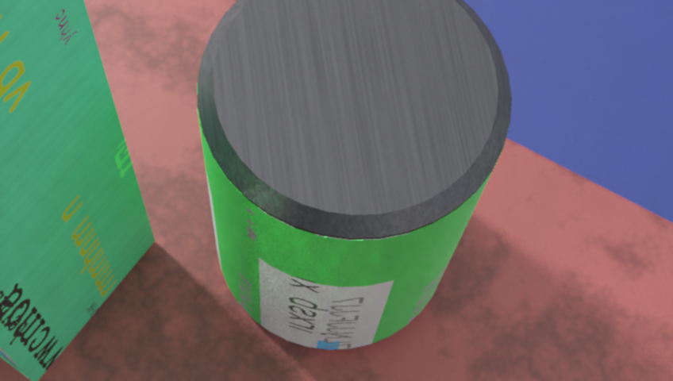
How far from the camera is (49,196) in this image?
25.5 cm

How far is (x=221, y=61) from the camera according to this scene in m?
0.249

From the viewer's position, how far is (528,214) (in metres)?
0.358

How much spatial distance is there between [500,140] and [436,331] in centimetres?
10.9

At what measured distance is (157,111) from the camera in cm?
36.5

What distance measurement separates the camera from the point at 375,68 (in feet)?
0.821

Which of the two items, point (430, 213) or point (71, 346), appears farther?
point (71, 346)

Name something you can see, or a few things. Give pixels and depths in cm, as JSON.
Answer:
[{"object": "can", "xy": [346, 156], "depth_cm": 24.1}]

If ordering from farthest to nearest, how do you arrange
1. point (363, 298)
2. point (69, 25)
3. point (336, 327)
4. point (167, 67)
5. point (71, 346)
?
point (167, 67)
point (71, 346)
point (336, 327)
point (363, 298)
point (69, 25)

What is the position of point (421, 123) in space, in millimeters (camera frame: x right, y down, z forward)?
(19, -15, 245)

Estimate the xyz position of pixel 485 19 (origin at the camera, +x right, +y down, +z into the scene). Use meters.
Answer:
(0.181, -0.208, 1.312)

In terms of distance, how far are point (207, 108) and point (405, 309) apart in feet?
0.324

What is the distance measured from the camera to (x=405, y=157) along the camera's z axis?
0.794 feet

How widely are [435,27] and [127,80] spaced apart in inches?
5.81

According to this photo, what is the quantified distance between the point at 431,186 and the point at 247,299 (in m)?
0.099

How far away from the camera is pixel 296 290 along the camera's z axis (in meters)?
0.281

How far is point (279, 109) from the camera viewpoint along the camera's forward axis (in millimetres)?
245

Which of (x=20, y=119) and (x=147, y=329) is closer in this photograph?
(x=20, y=119)
